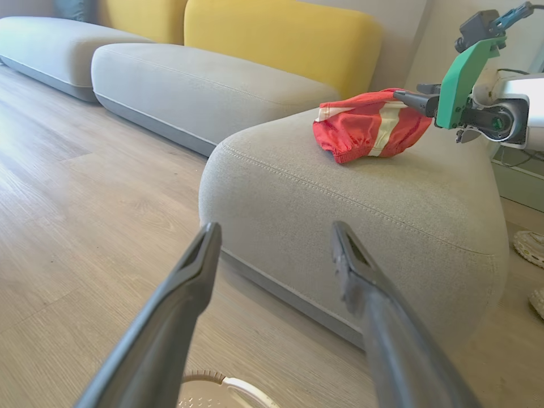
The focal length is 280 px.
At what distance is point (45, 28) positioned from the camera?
152.2 centimetres

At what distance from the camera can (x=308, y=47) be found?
1.303 metres

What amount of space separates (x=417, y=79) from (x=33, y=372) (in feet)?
6.340

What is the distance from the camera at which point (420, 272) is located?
1.313 ft

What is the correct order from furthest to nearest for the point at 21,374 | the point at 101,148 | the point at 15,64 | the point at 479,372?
1. the point at 15,64
2. the point at 101,148
3. the point at 479,372
4. the point at 21,374

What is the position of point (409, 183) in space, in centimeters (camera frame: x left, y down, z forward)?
(-22.8, -3.4, 45.1)

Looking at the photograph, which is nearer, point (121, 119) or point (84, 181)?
point (84, 181)

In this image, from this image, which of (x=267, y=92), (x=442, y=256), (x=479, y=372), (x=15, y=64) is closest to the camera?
(x=442, y=256)

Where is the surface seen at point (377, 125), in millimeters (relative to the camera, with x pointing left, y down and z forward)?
(-178, -134, 462)

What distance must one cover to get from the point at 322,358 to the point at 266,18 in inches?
58.89

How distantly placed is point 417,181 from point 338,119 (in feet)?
0.566

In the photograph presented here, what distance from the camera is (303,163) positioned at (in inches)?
19.46

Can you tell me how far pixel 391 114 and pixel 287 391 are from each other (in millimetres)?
532

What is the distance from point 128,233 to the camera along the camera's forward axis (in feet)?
2.605

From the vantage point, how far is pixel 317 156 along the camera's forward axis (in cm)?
50.3

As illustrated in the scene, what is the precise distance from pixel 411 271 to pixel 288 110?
684 millimetres

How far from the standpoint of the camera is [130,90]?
1268mm

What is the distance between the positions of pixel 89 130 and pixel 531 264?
1.928 metres

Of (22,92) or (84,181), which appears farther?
(22,92)

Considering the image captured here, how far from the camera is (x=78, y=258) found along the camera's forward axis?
0.695m

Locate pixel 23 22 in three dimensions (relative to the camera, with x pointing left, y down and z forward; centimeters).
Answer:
(150.4, -109.4, 162.8)

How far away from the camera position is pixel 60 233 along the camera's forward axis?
752 millimetres

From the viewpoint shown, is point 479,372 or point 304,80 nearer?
point 479,372
